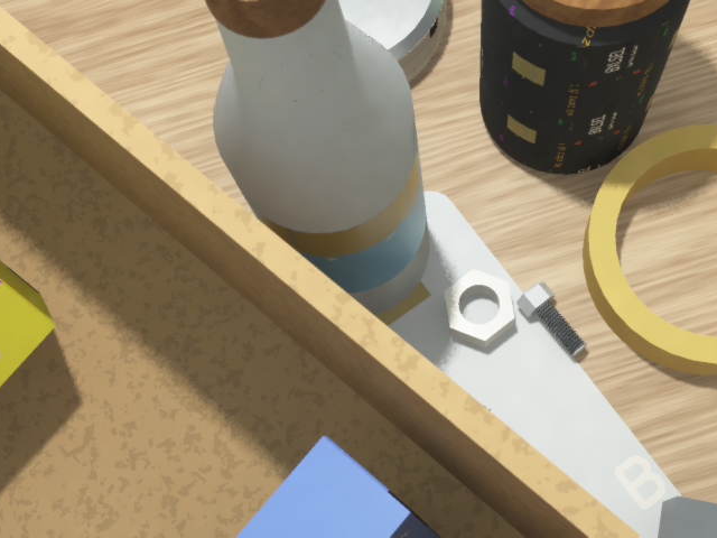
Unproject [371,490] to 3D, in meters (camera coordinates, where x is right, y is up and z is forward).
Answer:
(0.004, -0.068, 0.336)

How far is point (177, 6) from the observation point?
498mm

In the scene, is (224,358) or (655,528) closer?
(655,528)

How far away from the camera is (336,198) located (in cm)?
31.5

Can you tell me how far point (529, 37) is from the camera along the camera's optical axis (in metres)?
0.352

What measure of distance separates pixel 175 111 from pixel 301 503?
0.211 metres

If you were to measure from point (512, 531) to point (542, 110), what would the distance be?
0.160 metres

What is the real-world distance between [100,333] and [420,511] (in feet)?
0.494

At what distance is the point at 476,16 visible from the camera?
482 millimetres

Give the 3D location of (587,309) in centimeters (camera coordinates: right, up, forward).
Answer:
(9.3, -1.7, 44.2)

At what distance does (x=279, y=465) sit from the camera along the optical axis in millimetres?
434

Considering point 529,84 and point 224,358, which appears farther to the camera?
point 224,358

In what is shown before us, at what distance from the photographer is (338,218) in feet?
1.076

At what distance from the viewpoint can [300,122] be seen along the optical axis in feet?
0.945

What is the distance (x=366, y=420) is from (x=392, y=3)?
0.556 feet

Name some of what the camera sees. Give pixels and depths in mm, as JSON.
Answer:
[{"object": "nut", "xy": [482, 286], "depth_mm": 437}, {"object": "bolt", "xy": [550, 316], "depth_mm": 432}]

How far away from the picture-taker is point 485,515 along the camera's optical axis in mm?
421
